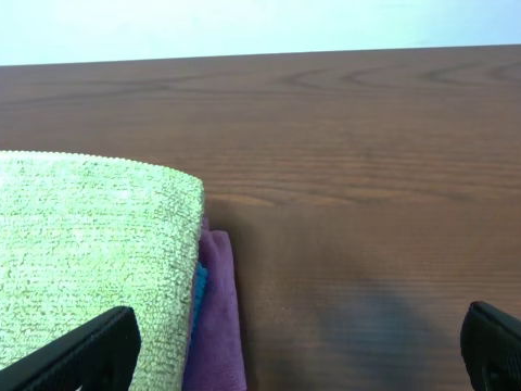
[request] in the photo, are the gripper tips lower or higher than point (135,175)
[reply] lower
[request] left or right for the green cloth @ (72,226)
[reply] left
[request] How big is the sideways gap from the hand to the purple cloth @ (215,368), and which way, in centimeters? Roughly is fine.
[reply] left by 4
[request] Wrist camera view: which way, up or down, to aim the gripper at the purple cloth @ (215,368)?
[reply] down
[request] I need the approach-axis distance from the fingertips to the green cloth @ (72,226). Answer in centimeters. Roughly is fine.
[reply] 7
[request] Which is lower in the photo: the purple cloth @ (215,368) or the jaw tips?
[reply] the purple cloth @ (215,368)
